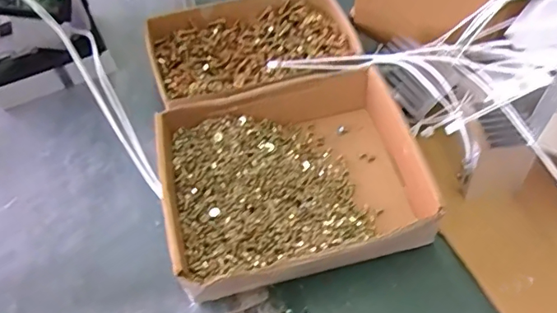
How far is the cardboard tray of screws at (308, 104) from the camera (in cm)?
42.7
